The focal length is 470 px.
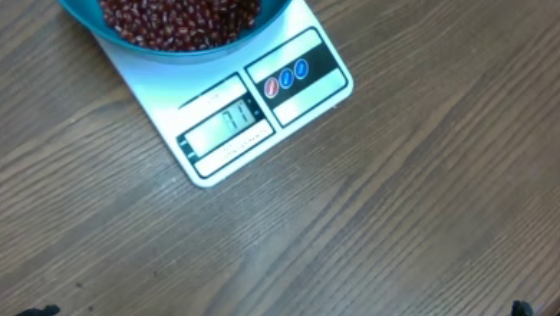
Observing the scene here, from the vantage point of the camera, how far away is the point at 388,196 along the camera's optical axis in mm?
386

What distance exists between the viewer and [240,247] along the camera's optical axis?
1.184ft

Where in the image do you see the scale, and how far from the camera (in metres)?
(253,114), 0.361 metres

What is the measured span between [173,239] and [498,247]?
273mm

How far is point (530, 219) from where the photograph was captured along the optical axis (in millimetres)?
403

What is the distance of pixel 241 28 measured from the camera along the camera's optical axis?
1.116 feet

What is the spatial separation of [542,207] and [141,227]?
0.341 meters

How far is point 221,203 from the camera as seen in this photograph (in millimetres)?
364

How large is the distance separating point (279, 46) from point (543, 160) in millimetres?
257

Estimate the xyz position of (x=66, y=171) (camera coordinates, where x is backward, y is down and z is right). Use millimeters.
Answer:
(-349, 10, -159)

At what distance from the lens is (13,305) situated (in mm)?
329

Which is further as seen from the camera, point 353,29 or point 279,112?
point 353,29

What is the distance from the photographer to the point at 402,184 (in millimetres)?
390

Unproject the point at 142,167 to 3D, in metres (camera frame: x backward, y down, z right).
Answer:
(-0.358, 0.007, -0.105)

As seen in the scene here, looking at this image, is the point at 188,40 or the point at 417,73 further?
the point at 417,73

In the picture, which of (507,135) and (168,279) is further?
(507,135)

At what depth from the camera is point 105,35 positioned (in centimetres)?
26.6

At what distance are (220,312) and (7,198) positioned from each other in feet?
0.580
